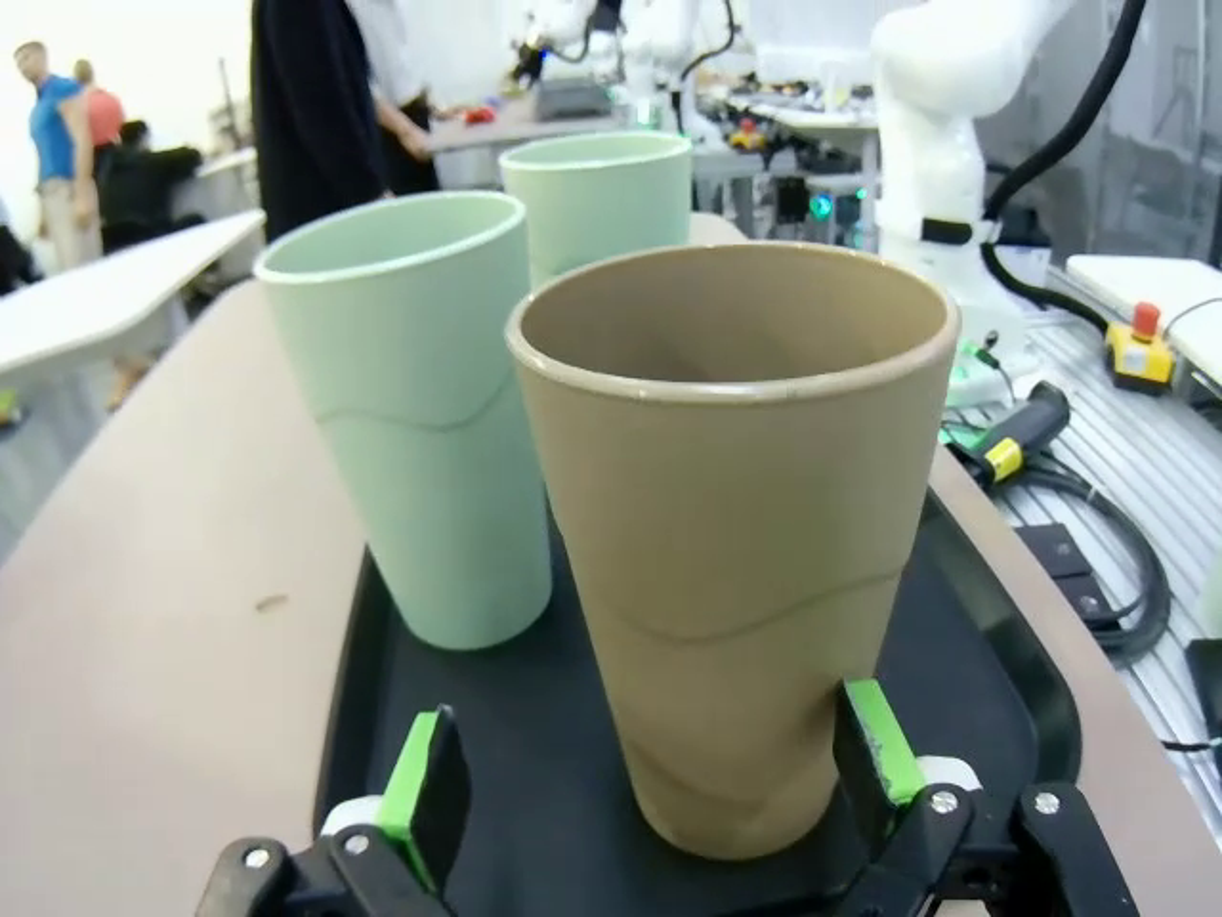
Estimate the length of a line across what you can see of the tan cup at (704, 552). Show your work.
Actual size ~ 6.7 cm
Edge pixels: (580, 586), (923, 494)
Size in pixels = sqrt((923 - 580)**2 + (586 - 494)**2) = 355 px
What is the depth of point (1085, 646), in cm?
23.3
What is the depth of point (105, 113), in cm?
293.2
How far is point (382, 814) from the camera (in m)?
0.097
